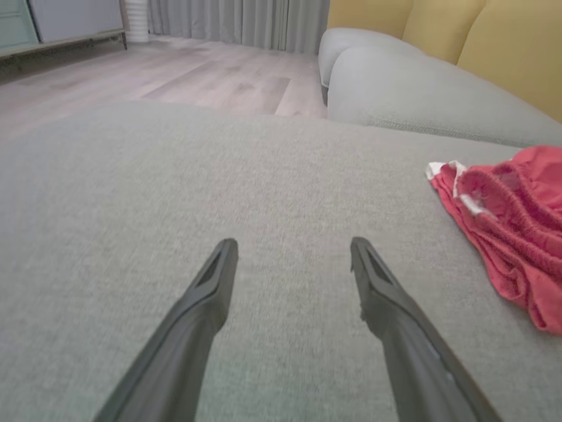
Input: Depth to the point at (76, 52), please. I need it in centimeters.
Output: around 230.1 cm
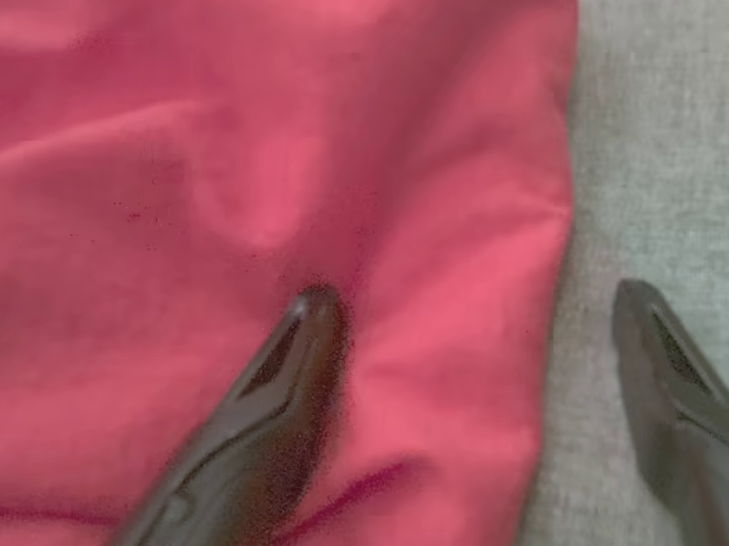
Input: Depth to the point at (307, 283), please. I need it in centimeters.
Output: around 10.2 cm
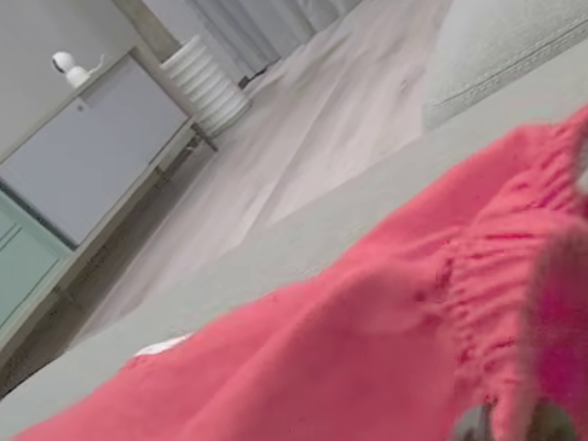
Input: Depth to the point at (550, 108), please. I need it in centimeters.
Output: around 28.0 cm
